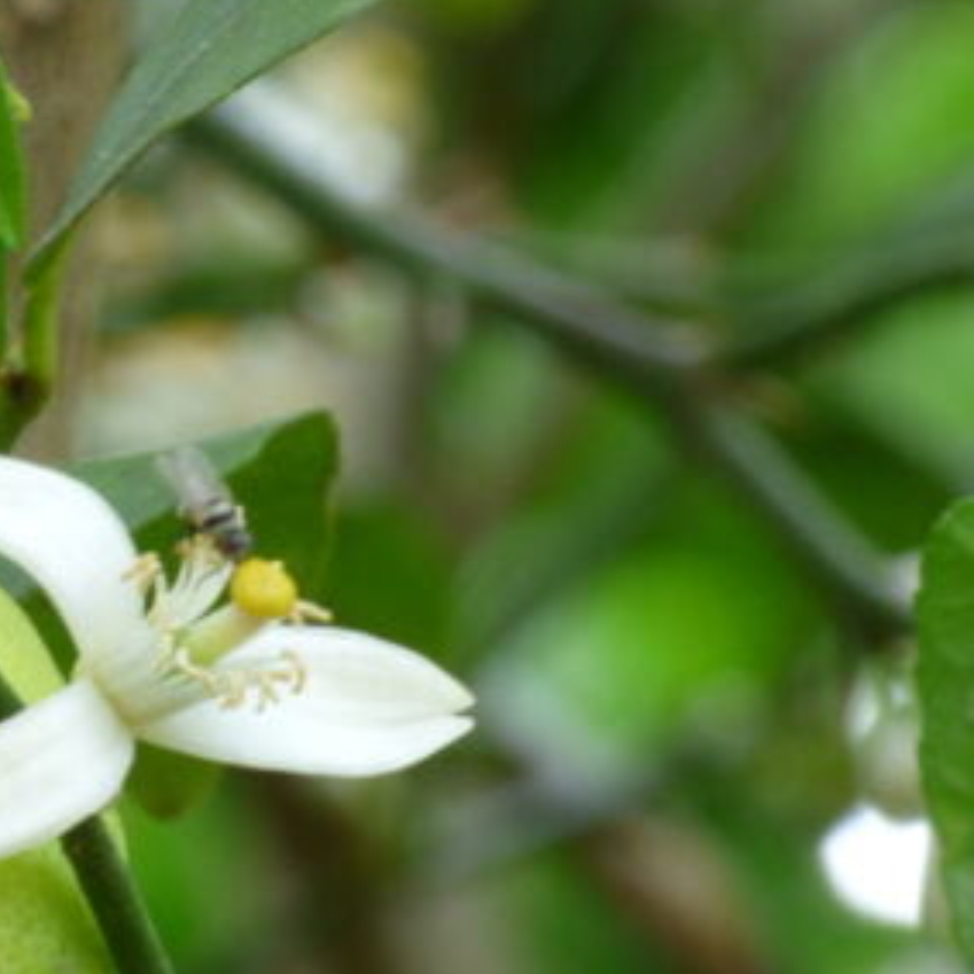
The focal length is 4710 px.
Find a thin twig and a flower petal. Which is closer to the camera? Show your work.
Thin twig: at (579, 339), depth ~ 45.4 cm
Flower petal: at (328, 707), depth ~ 27.0 cm
Compare the depths: 27.0 < 45.4
Closer to the camera: flower petal
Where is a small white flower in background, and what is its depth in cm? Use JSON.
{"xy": [153, 669], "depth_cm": 26.4}
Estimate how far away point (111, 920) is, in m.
0.257
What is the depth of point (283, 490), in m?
0.298
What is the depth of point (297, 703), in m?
0.270
